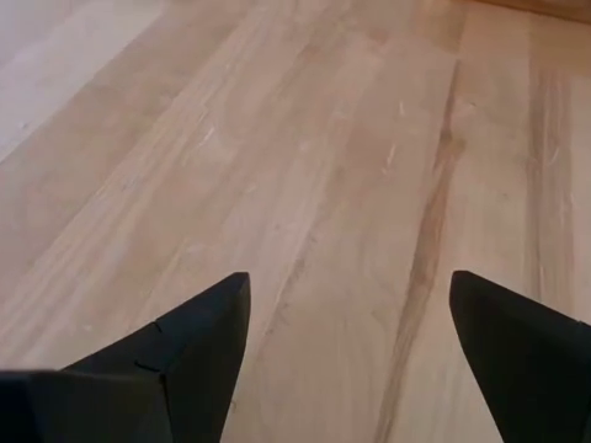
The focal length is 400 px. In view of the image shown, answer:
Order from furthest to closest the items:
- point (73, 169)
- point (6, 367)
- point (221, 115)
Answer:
point (221, 115)
point (73, 169)
point (6, 367)

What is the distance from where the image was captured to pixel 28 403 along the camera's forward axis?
0.037m

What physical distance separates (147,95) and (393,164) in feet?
0.447

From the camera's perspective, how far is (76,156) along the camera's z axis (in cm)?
19.2

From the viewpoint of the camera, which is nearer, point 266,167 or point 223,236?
point 223,236

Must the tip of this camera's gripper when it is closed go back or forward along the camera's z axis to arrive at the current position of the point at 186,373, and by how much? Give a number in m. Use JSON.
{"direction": "back", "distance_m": 0.040}

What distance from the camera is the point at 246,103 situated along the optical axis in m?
0.220

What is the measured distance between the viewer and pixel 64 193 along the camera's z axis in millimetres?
180

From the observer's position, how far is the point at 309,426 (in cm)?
13.3

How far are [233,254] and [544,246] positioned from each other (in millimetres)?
141

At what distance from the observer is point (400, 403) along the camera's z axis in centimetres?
13.8

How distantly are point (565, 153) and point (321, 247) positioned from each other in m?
0.153

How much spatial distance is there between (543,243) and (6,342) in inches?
8.72

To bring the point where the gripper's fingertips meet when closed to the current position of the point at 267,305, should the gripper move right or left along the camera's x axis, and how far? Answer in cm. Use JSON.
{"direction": "left", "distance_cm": 2.6}

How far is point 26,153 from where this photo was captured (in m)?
0.192

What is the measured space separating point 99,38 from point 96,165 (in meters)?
0.103

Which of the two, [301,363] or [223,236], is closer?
[301,363]

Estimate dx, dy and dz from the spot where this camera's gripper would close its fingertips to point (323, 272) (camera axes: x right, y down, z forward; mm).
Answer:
(-4, 1, 56)

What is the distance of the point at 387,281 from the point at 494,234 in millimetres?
59

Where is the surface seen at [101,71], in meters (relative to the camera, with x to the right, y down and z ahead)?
(-0.108, -0.084, 0.227)

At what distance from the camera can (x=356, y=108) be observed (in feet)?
0.731

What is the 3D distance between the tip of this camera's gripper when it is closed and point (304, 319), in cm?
4.9

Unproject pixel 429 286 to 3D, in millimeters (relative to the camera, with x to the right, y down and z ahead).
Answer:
(56, 27, 164)

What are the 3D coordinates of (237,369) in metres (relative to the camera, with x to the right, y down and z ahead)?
(-0.014, 0.036, 0.096)

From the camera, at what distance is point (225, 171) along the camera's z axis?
192 millimetres

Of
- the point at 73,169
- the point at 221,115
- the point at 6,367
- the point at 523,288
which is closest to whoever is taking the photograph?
the point at 6,367

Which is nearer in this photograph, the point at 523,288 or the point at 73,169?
the point at 523,288
